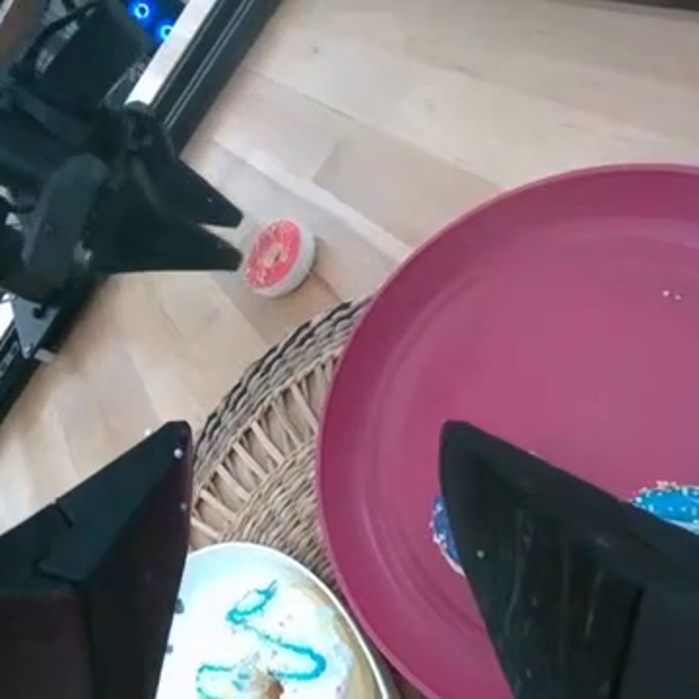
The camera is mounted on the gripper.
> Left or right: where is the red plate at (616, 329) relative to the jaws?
right
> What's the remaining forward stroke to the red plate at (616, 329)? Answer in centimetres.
12.3 centimetres
